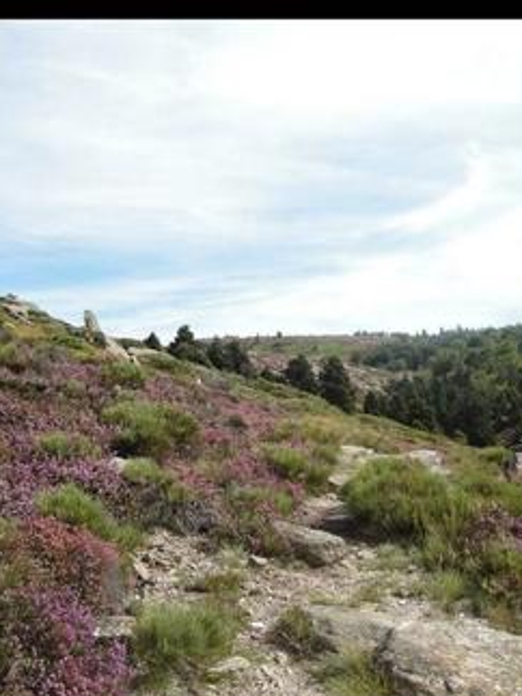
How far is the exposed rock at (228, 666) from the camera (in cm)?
540.6
